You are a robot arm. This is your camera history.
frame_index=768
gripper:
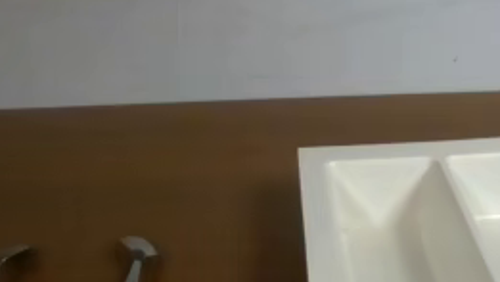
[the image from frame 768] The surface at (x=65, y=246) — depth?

approximately 43.2 centimeters

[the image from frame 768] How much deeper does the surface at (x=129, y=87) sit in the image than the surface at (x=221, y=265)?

approximately 24.0 centimeters

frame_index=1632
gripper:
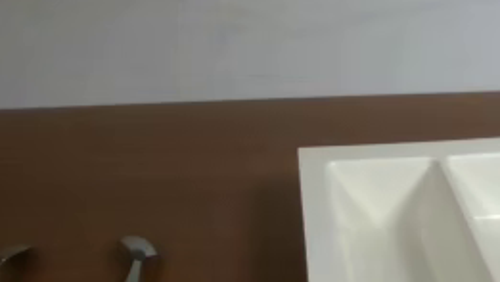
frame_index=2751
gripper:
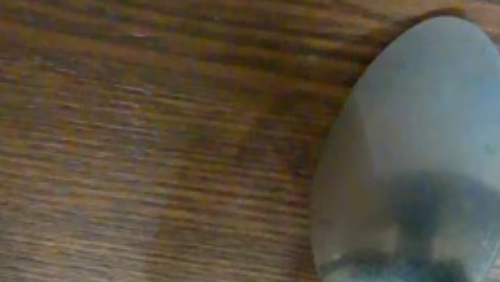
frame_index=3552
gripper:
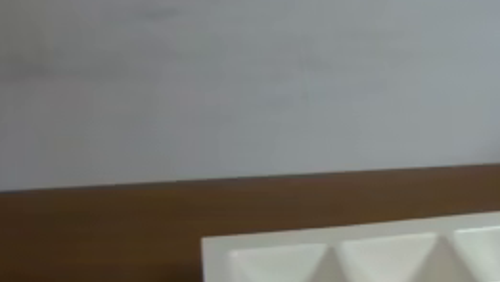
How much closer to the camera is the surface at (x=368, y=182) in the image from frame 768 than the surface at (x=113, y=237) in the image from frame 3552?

15.0 centimeters

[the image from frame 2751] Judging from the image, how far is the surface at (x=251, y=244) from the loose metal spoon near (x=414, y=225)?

approximately 2.9 centimeters

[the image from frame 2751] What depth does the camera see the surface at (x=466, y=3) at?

approximately 9.0 centimeters

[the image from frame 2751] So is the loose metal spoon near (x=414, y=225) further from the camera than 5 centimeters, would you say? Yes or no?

yes

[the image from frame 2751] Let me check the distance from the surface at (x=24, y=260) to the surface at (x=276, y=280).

approximately 4.4 centimeters

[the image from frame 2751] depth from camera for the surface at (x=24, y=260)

approximately 11.0 centimeters

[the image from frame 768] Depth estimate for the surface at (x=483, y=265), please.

approximately 30.9 centimeters

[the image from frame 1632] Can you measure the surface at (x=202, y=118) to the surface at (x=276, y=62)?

approximately 9.2 centimeters

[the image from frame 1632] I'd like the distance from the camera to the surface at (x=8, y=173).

approximately 53.6 centimeters

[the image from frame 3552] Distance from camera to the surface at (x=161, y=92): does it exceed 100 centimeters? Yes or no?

no

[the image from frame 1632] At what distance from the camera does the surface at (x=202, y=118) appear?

approximately 60.1 centimeters

